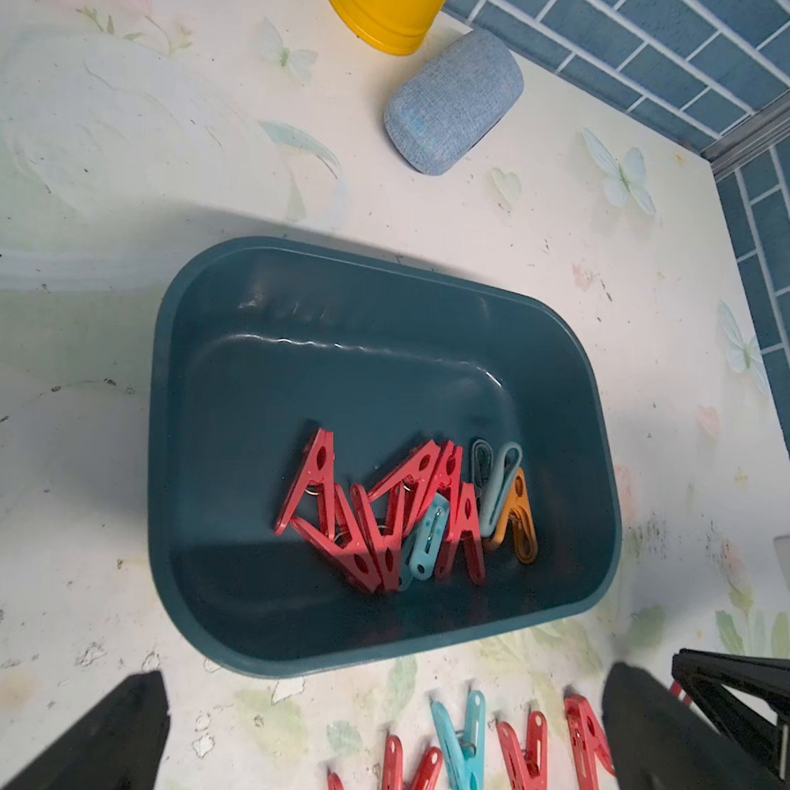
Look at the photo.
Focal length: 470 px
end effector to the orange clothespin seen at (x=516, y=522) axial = 18.0 centimetres
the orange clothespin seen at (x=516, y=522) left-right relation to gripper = right
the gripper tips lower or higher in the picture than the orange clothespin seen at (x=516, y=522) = lower
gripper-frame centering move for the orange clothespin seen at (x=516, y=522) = right: 8.6 centimetres, down: 11.3 centimetres
